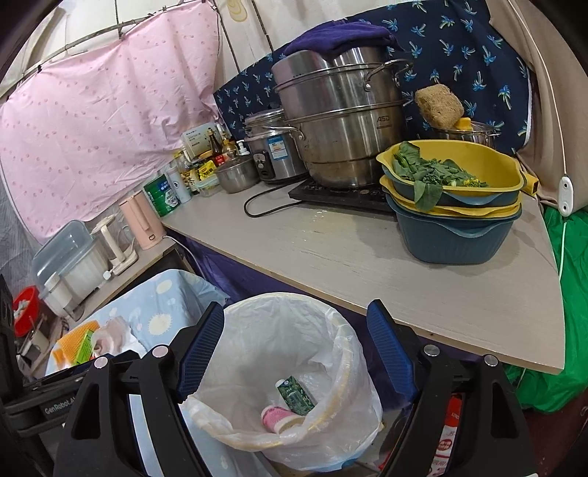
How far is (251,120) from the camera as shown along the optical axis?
0.662 m

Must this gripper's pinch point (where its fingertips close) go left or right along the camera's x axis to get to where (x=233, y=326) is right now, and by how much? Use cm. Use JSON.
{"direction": "left", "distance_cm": 10.9}

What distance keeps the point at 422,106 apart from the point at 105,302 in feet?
3.768

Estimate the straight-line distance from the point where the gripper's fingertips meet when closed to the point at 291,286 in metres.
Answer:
0.251

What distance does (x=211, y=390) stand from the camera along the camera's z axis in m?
0.297

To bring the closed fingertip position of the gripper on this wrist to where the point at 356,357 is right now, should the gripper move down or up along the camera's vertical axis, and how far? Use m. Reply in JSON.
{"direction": "down", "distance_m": 0.091}

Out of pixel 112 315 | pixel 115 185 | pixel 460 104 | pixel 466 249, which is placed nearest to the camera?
pixel 466 249

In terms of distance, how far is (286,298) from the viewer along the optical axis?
0.359 metres

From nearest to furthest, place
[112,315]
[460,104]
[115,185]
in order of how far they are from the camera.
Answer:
[460,104], [112,315], [115,185]

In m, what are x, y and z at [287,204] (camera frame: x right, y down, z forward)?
(-0.023, -0.117, 0.621)

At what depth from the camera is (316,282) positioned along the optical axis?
346mm

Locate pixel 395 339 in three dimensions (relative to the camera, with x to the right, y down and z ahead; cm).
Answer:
(4.1, 3.8, 8.1)

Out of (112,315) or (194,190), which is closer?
(112,315)

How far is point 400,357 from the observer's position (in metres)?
0.074

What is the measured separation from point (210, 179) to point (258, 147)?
1.195 feet

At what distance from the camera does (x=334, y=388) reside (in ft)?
0.704

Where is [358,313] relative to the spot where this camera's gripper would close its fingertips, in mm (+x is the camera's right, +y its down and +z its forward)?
(85, 57, 169)

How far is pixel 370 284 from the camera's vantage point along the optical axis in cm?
31.2

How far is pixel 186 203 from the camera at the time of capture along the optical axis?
102.3 centimetres

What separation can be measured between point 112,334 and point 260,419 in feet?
1.172

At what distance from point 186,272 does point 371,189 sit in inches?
21.06

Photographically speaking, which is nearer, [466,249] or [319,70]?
[466,249]

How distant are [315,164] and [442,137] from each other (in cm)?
29.2

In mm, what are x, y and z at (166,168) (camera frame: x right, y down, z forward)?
(-709, -430, 1056)

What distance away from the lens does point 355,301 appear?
294 mm

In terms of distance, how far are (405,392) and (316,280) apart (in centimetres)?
28.6

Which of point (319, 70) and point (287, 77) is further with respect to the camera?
point (287, 77)
